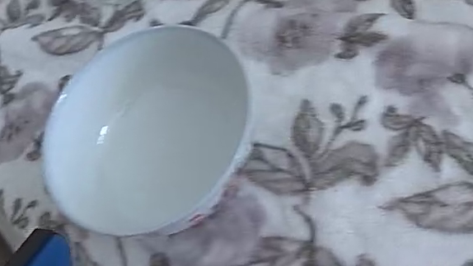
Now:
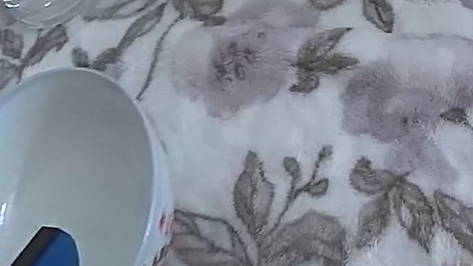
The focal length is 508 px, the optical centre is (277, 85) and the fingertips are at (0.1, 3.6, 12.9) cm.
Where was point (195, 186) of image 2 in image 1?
[260, 123]
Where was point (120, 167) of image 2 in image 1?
[216, 102]
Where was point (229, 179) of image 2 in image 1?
[288, 118]
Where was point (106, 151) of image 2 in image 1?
[205, 89]
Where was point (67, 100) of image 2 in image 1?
[169, 50]
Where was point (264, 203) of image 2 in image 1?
[316, 136]
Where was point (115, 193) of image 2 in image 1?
[205, 122]
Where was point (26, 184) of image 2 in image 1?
[123, 117]
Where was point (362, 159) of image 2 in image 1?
[390, 106]
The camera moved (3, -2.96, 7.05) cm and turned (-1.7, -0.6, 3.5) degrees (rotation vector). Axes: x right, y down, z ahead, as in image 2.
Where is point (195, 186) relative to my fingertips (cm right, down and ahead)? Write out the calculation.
Same point in image 1: (260, 123)
Lens distortion: small
With the camera's turn undone = (260, 123) rotated by (1.7, 0.6, -3.5) degrees = (267, 109)
Disparity in y = 109 - 186 = -77 px
Pixels from centre = 109 - 85 = 24 px
Depth = (focal length × move down - pixels from centre × move ahead) / disparity = (508 × (-2.96) - 24 × 7.05) / (-77) = (-1503.68 - 169.2) / (-77) = -1672.88 / (-77) = 21.7 cm
Right of the camera = (x - centre x) × depth / focal length = (195 - 277) × 21.7 / 508 = -3.5 cm
Down from the camera = (y - centre y) × depth / focal length = (186 - 85) × 21.7 / 508 = 4.3 cm
From the fingertips = (right, down, depth) - fingertips = (-3.5, 4.3, 21.7) - (0.1, 3.6, 12.9) = (-3.6, 0.7, 8.8) cm
Between the fingers? no
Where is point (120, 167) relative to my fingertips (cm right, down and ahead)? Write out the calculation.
Same point in image 1: (216, 102)
Lens distortion: small
With the camera's turn undone = (216, 102) rotated by (1.7, 0.6, -3.5) degrees = (222, 90)
Disparity in x = 222 - 120 = 102 px
Pixels from centre = 222 - 277 = -55 px
Depth = (focal length × move right - pixels from centre × move ahead) / disparity = (508 × 3 - (-55) × 7.05) / 102 = (1524 - (-387.75)) / 102 = 1911.75 / 102 = 18.7 cm
Right of the camera ≈ -6.0 cm
Down from the camera ≈ 3.2 cm
From the fingertips = (right, down, depth) - fingertips = (-6.0, 3.2, 18.7) - (0.1, 3.6, 12.9) = (-6.1, -0.4, 5.8) cm
Between the fingers? no
